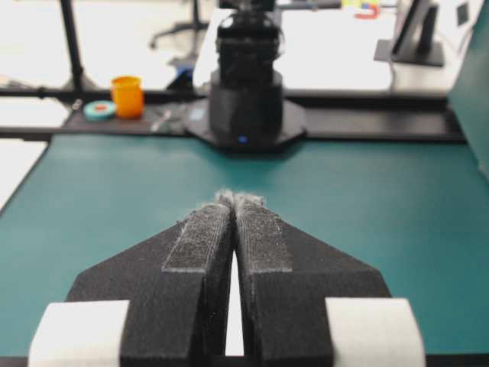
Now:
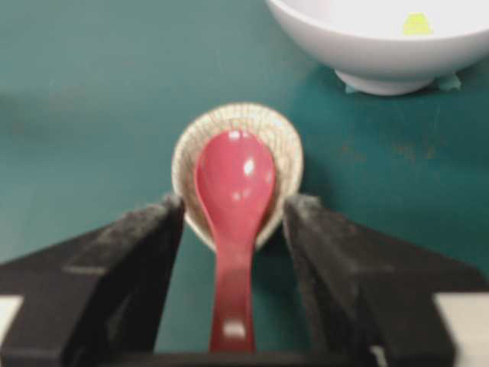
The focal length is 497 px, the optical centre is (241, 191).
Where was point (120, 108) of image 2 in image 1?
out of view
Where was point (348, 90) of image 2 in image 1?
out of view
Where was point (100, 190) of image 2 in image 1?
out of view
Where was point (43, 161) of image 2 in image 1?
out of view
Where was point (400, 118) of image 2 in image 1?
out of view
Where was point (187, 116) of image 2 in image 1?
out of view
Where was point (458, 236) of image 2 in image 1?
out of view
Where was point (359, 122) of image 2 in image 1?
out of view
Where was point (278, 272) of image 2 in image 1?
out of view
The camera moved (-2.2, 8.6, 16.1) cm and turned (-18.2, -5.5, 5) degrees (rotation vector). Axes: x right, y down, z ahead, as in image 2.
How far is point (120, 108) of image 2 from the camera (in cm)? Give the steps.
Same point in image 1: out of view, so can't triangulate
Depth ≈ 32.9 cm
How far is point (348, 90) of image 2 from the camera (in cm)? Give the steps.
Same point in image 1: out of view, so can't triangulate
Depth ≈ 30.6 cm
